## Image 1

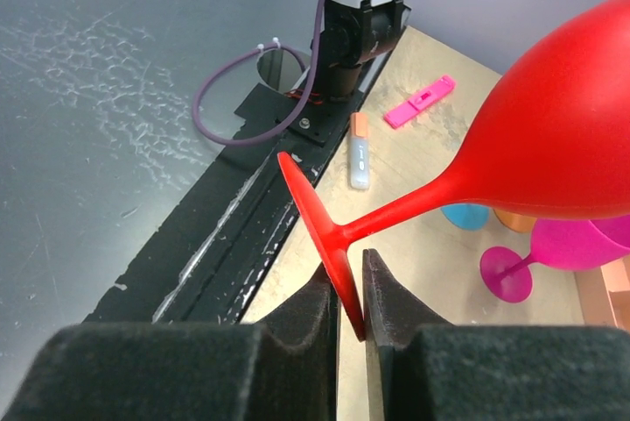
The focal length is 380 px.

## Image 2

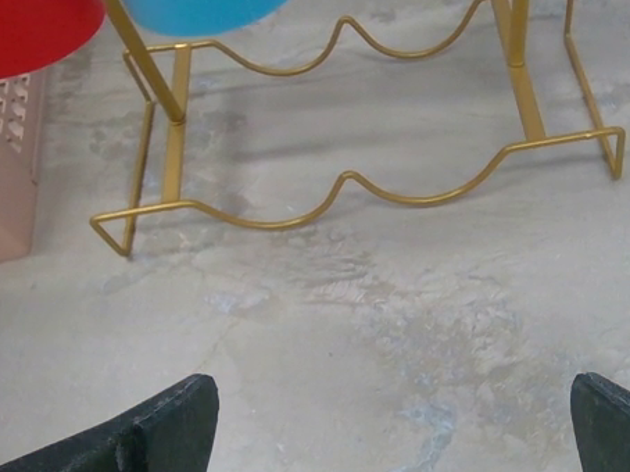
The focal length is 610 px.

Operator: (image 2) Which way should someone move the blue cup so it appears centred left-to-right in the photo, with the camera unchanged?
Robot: right
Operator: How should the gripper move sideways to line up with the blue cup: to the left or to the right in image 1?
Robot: right
